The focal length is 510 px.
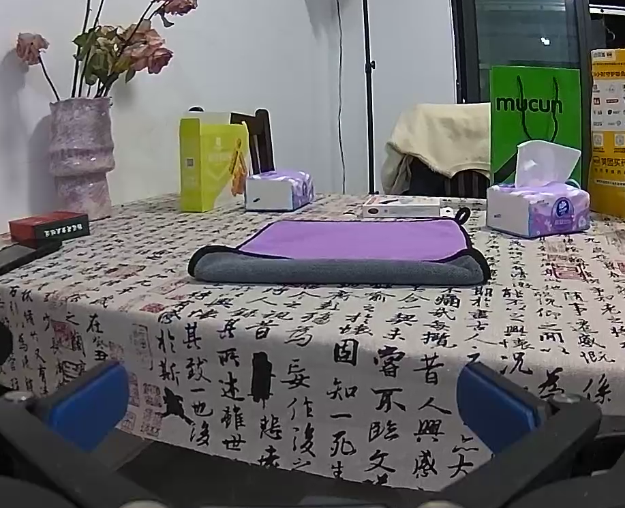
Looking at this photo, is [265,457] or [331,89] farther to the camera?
[331,89]

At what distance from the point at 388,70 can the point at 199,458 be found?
2164 mm

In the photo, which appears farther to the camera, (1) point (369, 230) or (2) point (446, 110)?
(2) point (446, 110)

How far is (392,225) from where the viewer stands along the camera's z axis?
75.9 centimetres

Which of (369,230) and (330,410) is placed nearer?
(330,410)

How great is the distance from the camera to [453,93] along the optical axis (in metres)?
2.209

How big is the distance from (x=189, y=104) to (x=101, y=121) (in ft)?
1.672

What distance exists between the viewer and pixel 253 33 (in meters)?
1.678

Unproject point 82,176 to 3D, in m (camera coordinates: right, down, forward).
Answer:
(-0.442, -0.149, 0.900)

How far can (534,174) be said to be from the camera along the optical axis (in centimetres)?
69.3

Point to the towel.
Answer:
(341,251)

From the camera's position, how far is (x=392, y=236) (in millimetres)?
685

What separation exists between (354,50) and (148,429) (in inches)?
81.12

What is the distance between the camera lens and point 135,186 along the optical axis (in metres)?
1.215

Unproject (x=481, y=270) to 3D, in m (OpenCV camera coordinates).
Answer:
(0.162, 0.016, 0.467)

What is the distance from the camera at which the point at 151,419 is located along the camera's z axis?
437mm

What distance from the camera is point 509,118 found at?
2.832ft

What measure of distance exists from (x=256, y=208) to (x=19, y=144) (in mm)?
497
